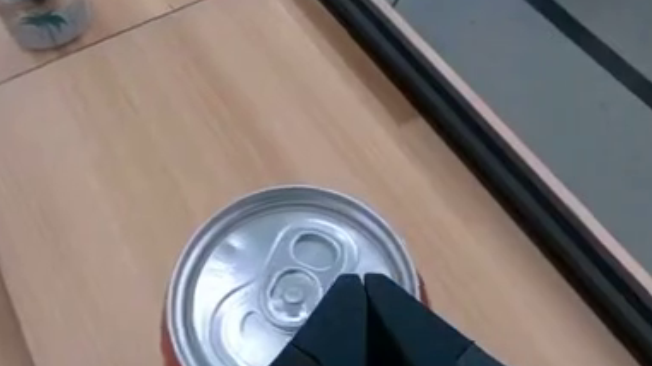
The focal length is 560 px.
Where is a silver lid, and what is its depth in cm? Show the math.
Pixel: (295, 236)
Edge pixels: (170, 335), (381, 219)
Apparent span = √((381 - 170)² + (335 - 219)²) = 241 px
Actual span ≈ 5.5 cm
Depth = focal length · actual span / apparent span = 560 · 5.5 / 241 = 12.8 cm
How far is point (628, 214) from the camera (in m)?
1.283
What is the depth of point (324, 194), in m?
0.137
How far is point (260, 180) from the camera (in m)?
0.276
